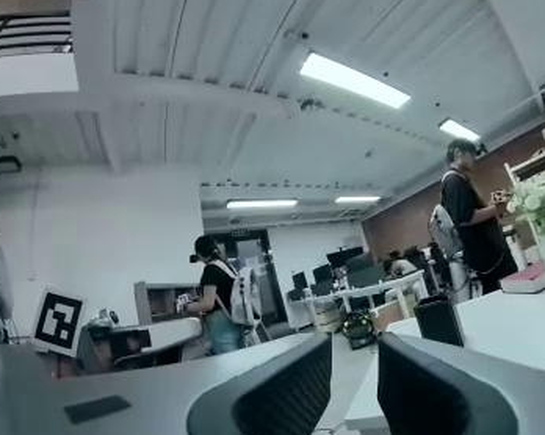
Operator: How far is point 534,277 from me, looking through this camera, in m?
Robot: Point 534,277 sits about 0.390 m away.
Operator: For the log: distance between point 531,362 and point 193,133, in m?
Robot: It comes to 3.099 m.
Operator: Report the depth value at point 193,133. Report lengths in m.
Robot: The depth is 2.735 m.
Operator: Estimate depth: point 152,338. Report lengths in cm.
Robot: 24.3 cm.
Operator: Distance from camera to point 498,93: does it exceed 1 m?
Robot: yes
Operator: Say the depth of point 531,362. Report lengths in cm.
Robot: Point 531,362 sits about 18.1 cm away.
